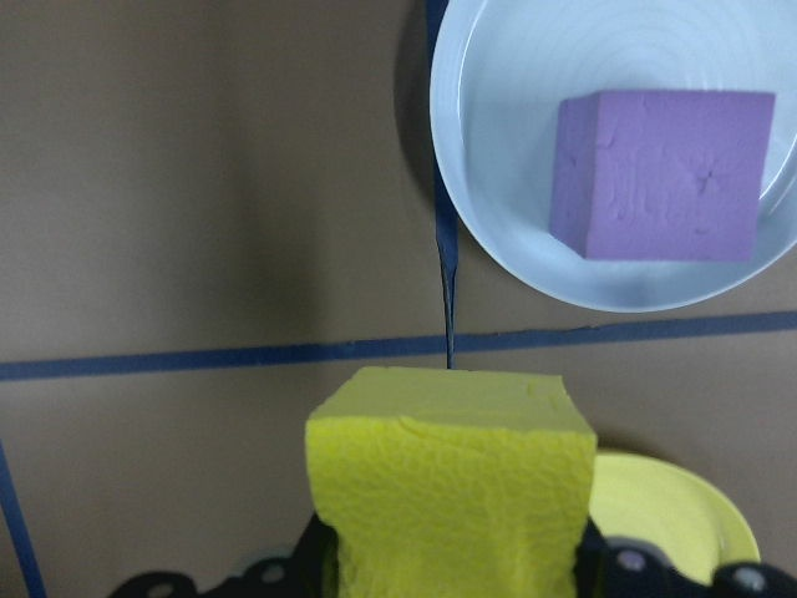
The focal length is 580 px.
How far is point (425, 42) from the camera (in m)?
0.251
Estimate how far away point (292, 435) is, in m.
0.300
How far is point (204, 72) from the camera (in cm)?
25.2
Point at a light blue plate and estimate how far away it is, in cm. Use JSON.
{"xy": [511, 56], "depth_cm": 24.9}
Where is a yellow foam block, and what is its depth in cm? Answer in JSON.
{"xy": [452, 476], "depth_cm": 12.8}
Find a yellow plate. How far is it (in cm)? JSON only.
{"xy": [645, 498], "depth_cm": 30.3}
